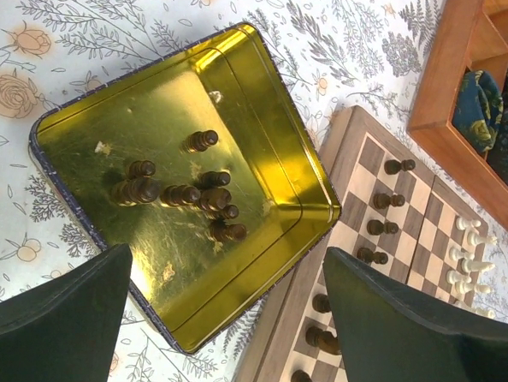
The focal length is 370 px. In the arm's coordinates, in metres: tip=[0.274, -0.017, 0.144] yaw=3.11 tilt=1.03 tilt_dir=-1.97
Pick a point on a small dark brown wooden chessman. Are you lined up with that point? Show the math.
Small dark brown wooden chessman: at (394, 166)
Spot straight below the gripper: (136, 241)
Offset right in the image ≈ 0.249 m
Offset up in the image ≈ 0.071 m
Image right, in the arm's axes = (cos(yaw), sin(yaw)) = (cos(3.11), sin(3.11)) = (-1.000, 0.032)
Image up, in the arm's axes = (-sin(yaw), cos(yaw)) = (-0.032, -1.000)
Move = offset right × image right + offset up × image up = 0.249 × (-1.000, 0.032) + 0.071 × (-0.032, -1.000) = (-0.251, -0.063) m
Goal = tip + move = (0.274, -0.017) + (-0.251, -0.063) = (0.023, -0.080) m
Distance to move = √((-0.251)² + (-0.063)²) = 0.259 m
Lined up (within 0.02 m)? 0.259 ≥ 0.02, so no
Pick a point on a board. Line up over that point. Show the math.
Board: at (359, 146)
Spot straight below the gripper: (136, 241)
Offset right in the image ≈ 0.209 m
Offset up in the image ≈ 0.088 m
Image right, in the arm's axes = (cos(yaw), sin(yaw)) = (cos(3.11), sin(3.11)) = (-1.000, 0.032)
Image up, in the arm's axes = (-sin(yaw), cos(yaw)) = (-0.032, -1.000)
Move = offset right × image right + offset up × image up = 0.209 × (-1.000, 0.032) + 0.088 × (-0.032, -1.000) = (-0.212, -0.081) m
Goal = tip + move = (0.274, -0.017) + (-0.212, -0.081) = (0.062, -0.098) m
Distance to move = √((-0.212)² + (-0.081)²) = 0.227 m
Lined up before the move (within 0.02 m)? 0.227 ≥ 0.02, so no
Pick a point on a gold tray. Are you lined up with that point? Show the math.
Gold tray: at (213, 87)
Spot straight below the gripper: (136, 241)
Offset right in the image ≈ 0.058 m
Offset up in the image ≈ 0.122 m
Image right, in the arm's axes = (cos(yaw), sin(yaw)) = (cos(3.11), sin(3.11)) = (-1.000, 0.032)
Image up, in the arm's axes = (-sin(yaw), cos(yaw)) = (-0.032, -1.000)
Move = offset right × image right + offset up × image up = 0.058 × (-1.000, 0.032) + 0.122 × (-0.032, -1.000) = (-0.062, -0.120) m
Goal = tip + move = (0.274, -0.017) + (-0.062, -0.120) = (0.212, -0.137) m
Distance to move = √((-0.062)² + (-0.120)²) = 0.135 m
Lined up (within 0.02 m)? 0.135 ≥ 0.02, so no
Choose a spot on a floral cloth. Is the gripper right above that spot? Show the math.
Floral cloth: at (478, 109)
Spot straight below the gripper: (136, 241)
Offset right in the image ≈ 0.345 m
Offset up in the image ≈ 0.136 m
Image right, in the arm's axes = (cos(yaw), sin(yaw)) = (cos(3.11), sin(3.11)) = (-1.000, 0.032)
Image up, in the arm's axes = (-sin(yaw), cos(yaw)) = (-0.032, -1.000)
Move = offset right × image right + offset up × image up = 0.345 × (-1.000, 0.032) + 0.136 × (-0.032, -1.000) = (-0.349, -0.125) m
Goal = tip + move = (0.274, -0.017) + (-0.349, -0.125) = (-0.075, -0.142) m
Distance to move = √((-0.349)² + (-0.125)²) = 0.371 m
Lined up (within 0.02 m)? 0.371 ≥ 0.02, so no
